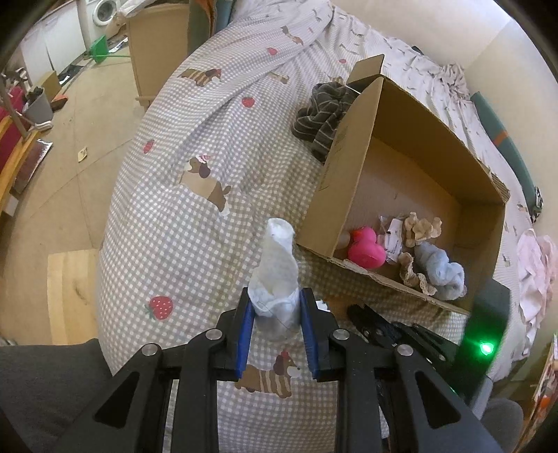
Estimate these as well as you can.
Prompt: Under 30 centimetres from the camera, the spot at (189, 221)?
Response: Yep.

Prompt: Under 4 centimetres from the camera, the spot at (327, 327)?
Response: Nope.

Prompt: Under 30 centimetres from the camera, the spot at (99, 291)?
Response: Yep.

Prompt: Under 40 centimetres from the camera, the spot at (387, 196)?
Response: Yep.

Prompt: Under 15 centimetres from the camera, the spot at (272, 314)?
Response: Yep.

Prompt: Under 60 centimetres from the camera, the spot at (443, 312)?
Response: Yep.

